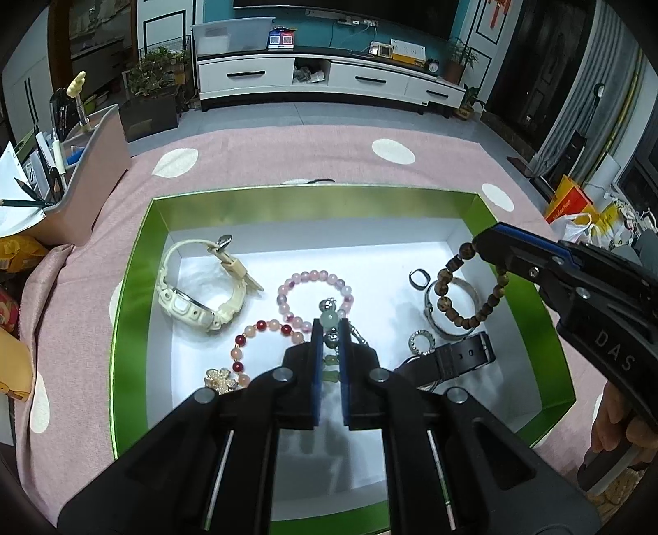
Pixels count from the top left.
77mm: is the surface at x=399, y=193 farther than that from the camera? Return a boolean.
True

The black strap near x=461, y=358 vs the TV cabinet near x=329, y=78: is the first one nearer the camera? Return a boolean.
True

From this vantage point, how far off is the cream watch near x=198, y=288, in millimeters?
185mm

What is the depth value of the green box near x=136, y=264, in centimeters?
11.9cm

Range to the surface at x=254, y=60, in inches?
43.5in

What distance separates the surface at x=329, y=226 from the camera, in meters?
0.203m

